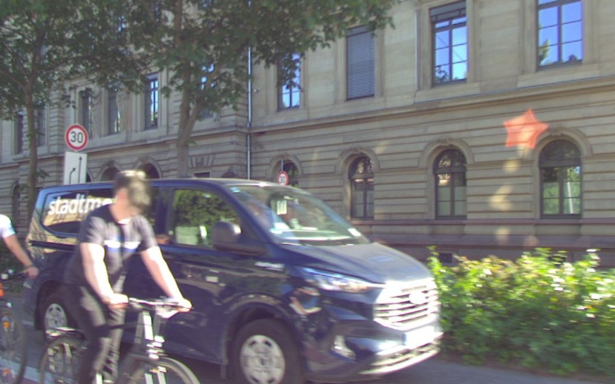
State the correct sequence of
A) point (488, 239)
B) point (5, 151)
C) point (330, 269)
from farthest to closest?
point (5, 151) → point (488, 239) → point (330, 269)

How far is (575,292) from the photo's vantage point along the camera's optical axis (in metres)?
6.35

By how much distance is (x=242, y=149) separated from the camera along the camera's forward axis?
25.4 metres

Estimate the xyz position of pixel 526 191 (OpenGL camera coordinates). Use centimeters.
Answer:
(679, 0, -1935)

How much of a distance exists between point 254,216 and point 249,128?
21.2m

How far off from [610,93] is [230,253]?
16415 mm

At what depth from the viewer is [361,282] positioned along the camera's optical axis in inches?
186

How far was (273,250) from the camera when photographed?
4.91 m

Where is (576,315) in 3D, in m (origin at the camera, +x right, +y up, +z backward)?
(2.68, -1.21, -6.22)

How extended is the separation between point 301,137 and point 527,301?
1784 centimetres

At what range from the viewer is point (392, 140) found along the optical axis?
870 inches

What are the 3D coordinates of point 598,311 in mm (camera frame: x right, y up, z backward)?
(2860, -1163, -6170)

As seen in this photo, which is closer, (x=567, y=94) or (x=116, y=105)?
(x=567, y=94)

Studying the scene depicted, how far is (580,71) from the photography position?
18.8 metres

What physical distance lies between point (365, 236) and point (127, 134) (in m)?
25.8

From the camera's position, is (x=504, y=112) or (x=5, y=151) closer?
(x=504, y=112)

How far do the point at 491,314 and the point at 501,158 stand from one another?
13885mm

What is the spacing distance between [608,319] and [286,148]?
19.0 m

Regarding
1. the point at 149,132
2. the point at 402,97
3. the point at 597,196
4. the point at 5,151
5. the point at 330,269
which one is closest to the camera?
the point at 330,269

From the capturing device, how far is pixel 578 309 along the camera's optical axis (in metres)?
6.27

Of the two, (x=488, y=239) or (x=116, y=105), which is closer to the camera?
(x=488, y=239)

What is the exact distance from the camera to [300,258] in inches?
189

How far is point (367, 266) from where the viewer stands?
4883 millimetres
